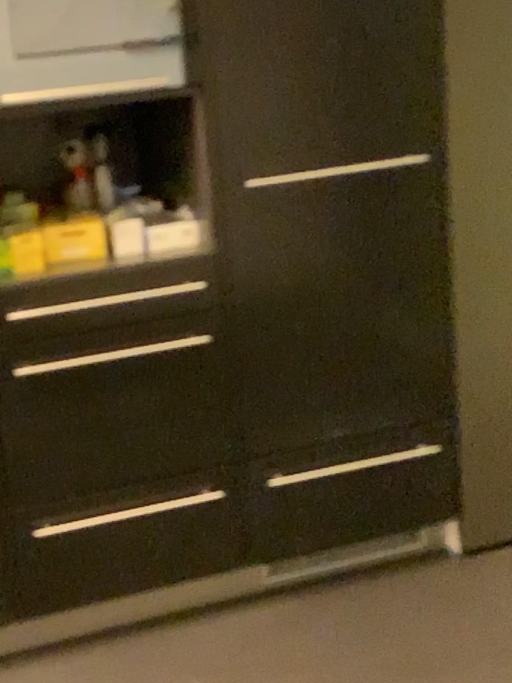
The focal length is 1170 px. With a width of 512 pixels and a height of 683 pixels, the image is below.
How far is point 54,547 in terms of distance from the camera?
104 inches

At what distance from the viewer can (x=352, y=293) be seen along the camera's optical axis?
2.74 metres

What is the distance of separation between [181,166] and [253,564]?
0.97 m

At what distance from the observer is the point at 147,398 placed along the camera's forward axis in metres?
2.62

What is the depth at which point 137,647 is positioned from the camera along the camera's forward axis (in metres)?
2.70

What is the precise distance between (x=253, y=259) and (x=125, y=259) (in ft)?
0.95

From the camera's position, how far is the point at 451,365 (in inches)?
114

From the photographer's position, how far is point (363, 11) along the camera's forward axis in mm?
2569

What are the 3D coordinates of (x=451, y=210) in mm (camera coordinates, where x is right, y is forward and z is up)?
(459, 2777, 309)

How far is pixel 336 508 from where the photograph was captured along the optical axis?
2.88 metres

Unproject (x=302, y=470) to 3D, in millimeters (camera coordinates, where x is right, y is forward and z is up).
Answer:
(109, 2814, -304)

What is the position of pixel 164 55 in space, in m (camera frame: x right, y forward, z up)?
(-0.19, 2.45, 0.61)

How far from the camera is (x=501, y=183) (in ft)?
9.22

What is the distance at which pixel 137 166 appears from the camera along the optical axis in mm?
2824
